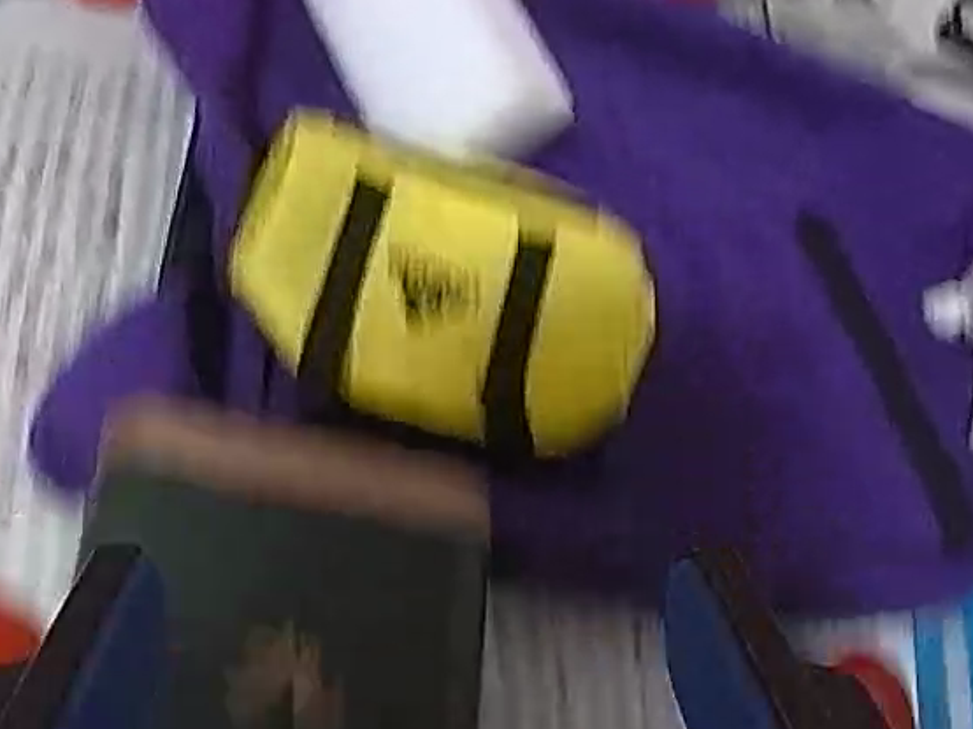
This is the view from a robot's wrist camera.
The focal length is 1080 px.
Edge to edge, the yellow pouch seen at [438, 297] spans 11.0cm.
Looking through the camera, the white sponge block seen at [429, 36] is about 30.9cm away.
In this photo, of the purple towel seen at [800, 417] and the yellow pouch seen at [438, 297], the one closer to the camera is the yellow pouch.
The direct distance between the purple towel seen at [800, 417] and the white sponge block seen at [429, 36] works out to 17.0cm.
